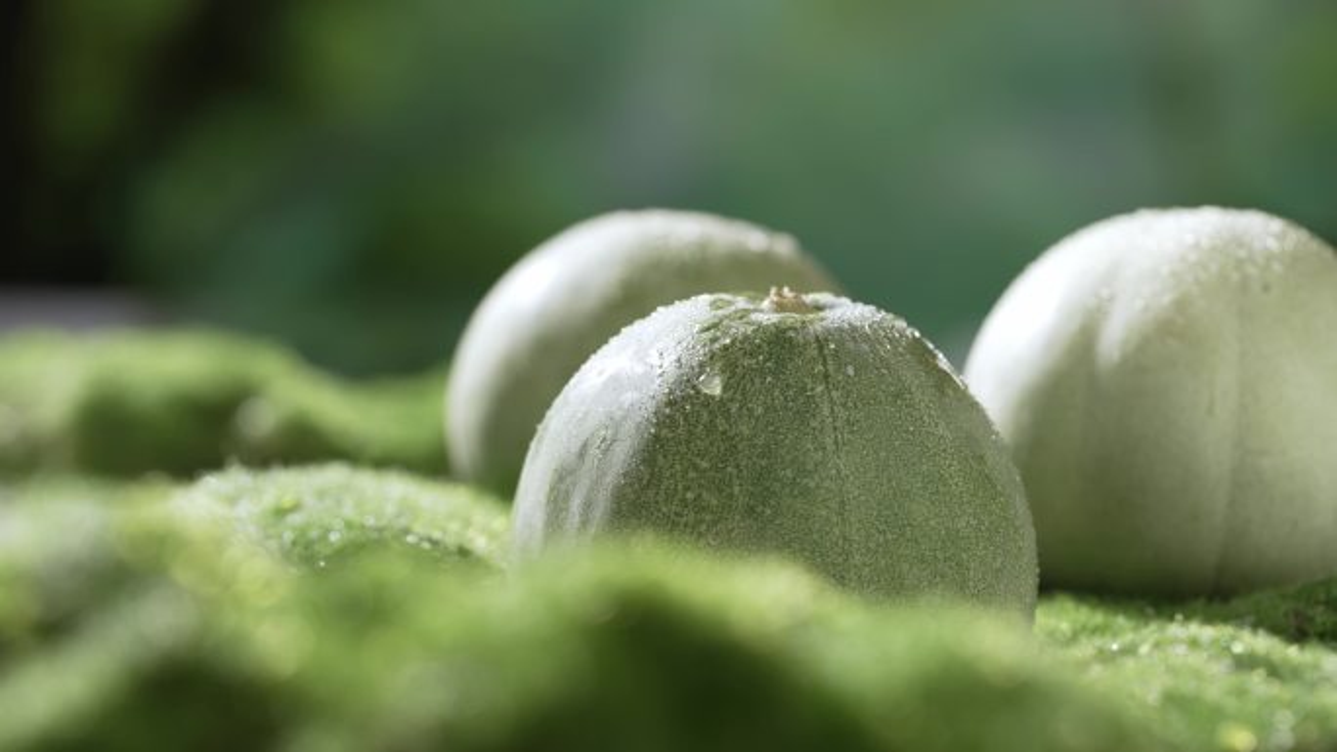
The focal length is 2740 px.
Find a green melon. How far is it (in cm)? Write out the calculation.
Pixel: (788, 448)
Edges: (554, 405), (1023, 495)
Apparent size = √((1023 - 554)² + (495 - 405)²) = 478 px
Actual size ≈ 10.7 cm
Distance from the camera = focal length · actual size / apparent size = 2740 · 10.7 / 478 = 61.3 cm
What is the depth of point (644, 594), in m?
0.460
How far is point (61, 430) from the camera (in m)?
0.905
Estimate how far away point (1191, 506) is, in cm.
73.3
